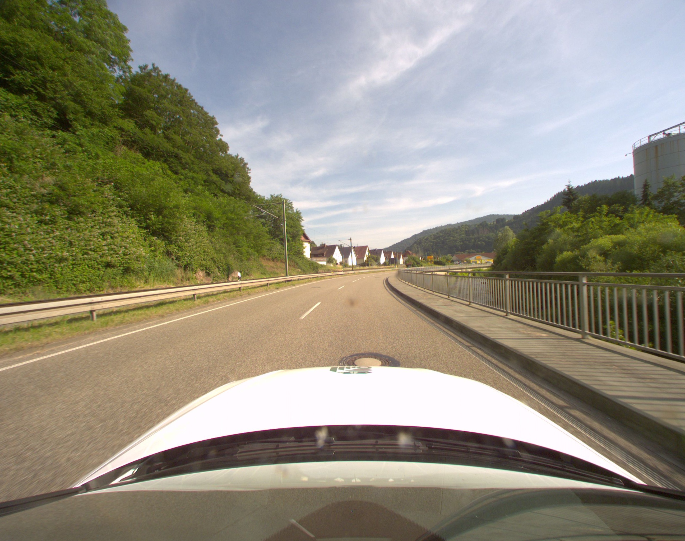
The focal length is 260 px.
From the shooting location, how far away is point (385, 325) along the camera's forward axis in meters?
6.92

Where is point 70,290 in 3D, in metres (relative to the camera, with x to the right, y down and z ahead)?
(-13.94, 1.10, 12.92)

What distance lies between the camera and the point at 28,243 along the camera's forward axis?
11290 millimetres

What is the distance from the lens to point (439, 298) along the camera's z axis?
36.5ft

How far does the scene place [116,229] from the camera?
15837 mm

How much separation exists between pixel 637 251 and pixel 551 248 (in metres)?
9.66

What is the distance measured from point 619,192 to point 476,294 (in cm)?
5015

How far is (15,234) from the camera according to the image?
1112cm

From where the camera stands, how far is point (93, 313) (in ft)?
23.8

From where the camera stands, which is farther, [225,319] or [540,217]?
[540,217]

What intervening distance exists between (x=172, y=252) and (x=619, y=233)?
151ft

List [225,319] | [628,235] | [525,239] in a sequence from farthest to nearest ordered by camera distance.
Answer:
[525,239], [628,235], [225,319]

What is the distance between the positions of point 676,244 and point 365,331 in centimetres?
2779

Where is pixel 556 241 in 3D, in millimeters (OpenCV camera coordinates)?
(25878, -3423, 31744)

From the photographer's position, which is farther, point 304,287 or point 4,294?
point 304,287

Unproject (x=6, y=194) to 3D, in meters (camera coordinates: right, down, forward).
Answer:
(-15.55, -3.36, 11.70)

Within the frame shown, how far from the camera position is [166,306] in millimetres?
8831

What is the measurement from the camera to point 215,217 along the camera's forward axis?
2668 centimetres

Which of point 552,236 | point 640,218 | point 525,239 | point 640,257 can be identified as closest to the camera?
point 640,257

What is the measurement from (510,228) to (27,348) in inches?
3414

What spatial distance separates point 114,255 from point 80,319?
36.7ft

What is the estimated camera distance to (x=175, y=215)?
2009cm

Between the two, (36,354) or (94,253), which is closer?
(36,354)
